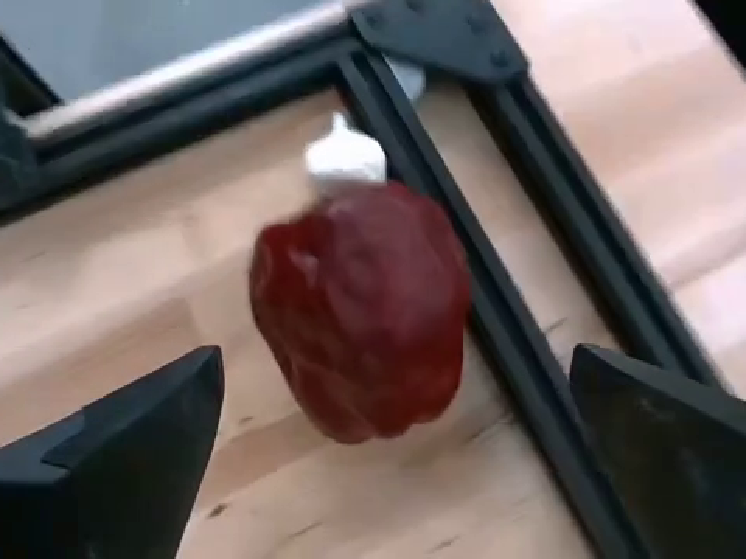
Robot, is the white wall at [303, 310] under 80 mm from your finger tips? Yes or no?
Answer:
white wall not found
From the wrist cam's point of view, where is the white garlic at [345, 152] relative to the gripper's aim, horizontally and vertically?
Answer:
left 17 mm / up 32 mm
